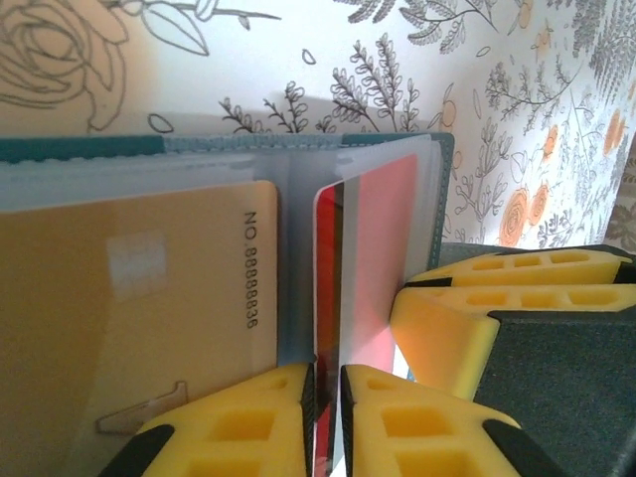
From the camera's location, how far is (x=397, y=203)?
107mm

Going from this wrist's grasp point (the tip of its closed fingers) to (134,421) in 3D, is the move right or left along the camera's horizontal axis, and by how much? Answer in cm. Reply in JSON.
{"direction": "left", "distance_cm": 3.4}

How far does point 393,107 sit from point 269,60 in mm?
46

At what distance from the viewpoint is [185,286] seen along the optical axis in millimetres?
66

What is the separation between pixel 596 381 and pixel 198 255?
0.281 ft

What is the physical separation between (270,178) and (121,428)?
0.052m

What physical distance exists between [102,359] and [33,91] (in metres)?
0.040

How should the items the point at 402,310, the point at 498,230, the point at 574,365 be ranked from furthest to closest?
1. the point at 498,230
2. the point at 402,310
3. the point at 574,365

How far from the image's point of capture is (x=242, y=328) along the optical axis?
7.8 cm

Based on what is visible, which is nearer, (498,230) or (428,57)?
(428,57)

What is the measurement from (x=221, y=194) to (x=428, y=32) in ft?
0.290

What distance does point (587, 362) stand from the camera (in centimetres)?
8.2

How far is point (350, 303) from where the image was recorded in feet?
0.319

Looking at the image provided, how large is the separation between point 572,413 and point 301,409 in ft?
0.204

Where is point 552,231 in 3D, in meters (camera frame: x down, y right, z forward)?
(-0.006, 0.169, 0.282)

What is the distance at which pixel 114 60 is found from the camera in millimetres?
60

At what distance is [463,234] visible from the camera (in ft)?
0.561

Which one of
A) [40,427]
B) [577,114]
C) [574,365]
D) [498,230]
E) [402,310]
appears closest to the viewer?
[40,427]

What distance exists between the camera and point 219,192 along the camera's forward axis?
6.6 cm

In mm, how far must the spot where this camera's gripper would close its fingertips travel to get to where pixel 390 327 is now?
37

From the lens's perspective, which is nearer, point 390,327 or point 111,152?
point 111,152

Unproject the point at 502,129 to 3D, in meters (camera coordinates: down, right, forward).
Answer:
(-0.049, 0.081, 0.173)

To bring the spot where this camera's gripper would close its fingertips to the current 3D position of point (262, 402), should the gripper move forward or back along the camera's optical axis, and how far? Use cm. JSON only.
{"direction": "back", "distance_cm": 2.3}

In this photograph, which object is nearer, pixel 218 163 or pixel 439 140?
pixel 218 163

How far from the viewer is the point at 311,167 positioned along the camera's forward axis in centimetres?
8.3

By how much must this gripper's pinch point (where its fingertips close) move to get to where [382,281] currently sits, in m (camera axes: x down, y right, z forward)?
(-0.022, 0.016, 0.018)

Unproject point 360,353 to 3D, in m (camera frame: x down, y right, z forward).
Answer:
(0.032, 0.011, 0.109)
